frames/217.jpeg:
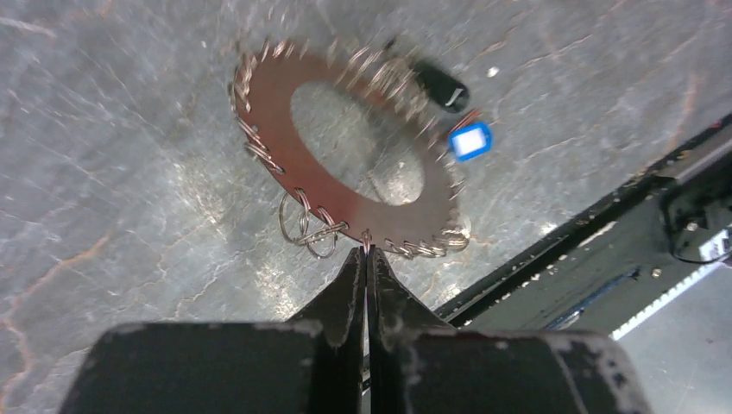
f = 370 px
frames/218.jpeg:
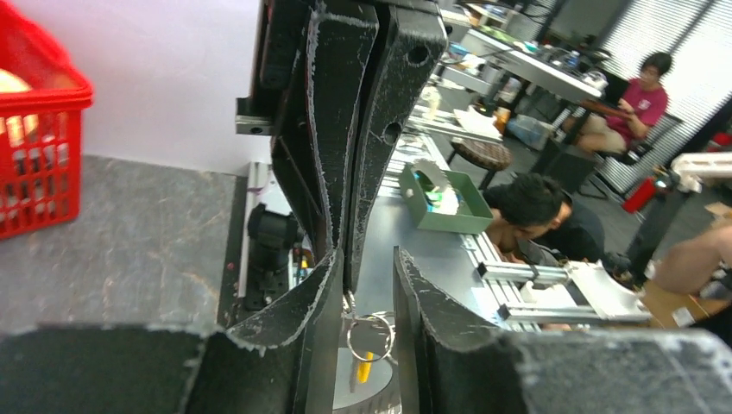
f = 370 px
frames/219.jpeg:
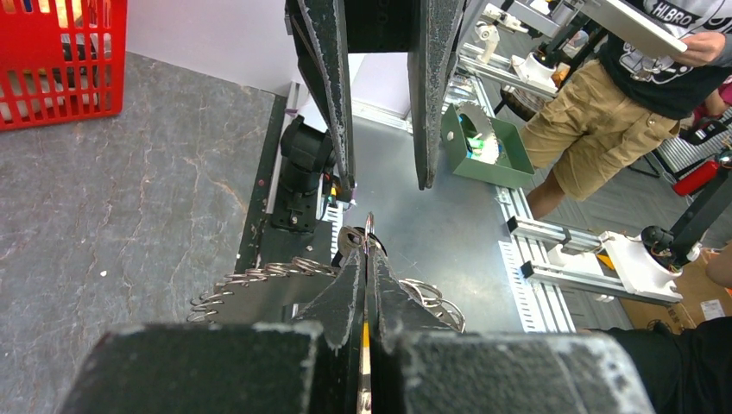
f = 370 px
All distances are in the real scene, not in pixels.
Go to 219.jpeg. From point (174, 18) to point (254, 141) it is 28.9 cm.
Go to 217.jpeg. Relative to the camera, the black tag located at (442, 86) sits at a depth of 26.6 cm.
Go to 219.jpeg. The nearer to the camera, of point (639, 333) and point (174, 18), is point (174, 18).
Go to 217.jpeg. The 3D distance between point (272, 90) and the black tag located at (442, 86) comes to 11.8 cm.
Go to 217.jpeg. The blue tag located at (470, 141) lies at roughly 28.0 cm from the camera.
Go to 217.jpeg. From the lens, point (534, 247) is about 32.9 cm away.
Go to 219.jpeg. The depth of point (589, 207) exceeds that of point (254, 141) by 186.1 cm.
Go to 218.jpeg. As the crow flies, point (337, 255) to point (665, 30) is 483.2 cm.
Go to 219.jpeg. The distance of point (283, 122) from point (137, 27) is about 32.9 cm.
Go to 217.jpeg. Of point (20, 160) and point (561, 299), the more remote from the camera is point (561, 299).
